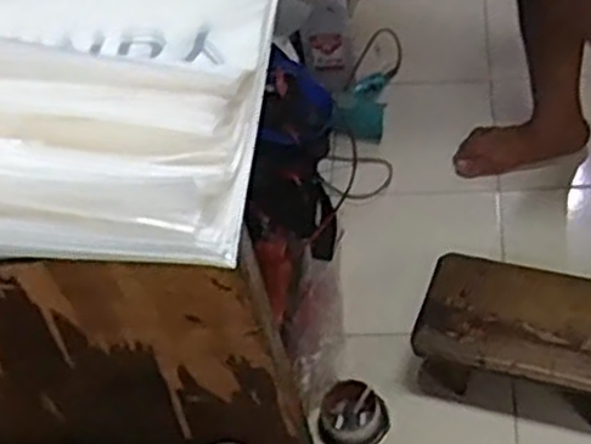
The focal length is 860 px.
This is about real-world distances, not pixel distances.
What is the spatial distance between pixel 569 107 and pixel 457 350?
58.0cm

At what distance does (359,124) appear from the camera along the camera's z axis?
162.4cm

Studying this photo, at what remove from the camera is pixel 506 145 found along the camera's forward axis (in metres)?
1.558

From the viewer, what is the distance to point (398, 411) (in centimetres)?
121.4

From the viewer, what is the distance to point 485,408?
3.957 feet

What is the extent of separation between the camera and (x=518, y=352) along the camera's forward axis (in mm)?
1143

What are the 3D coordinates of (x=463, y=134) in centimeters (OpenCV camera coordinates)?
(32.9, -17.1, 165.4)

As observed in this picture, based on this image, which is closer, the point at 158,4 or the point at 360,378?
the point at 158,4

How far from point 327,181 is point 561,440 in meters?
0.650

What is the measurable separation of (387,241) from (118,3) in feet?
3.149

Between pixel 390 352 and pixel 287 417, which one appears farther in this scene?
pixel 390 352

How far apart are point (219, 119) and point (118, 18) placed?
0.160 metres

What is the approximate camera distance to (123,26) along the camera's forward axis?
1.872 ft

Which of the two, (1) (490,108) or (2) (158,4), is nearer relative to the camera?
(2) (158,4)

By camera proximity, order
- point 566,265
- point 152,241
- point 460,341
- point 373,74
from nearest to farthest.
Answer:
point 152,241, point 460,341, point 566,265, point 373,74

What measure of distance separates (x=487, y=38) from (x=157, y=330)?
1247 mm

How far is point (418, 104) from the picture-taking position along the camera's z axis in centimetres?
172.8

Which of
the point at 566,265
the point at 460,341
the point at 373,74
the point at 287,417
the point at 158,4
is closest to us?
the point at 158,4

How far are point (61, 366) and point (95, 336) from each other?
83 millimetres

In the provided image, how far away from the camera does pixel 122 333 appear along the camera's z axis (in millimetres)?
899

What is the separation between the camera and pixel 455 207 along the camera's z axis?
1.487 meters

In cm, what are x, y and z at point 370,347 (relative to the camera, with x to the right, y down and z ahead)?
(11.2, 18.7, 126.8)

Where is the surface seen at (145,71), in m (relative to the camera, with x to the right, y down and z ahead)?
(-0.079, -0.080, 0.471)
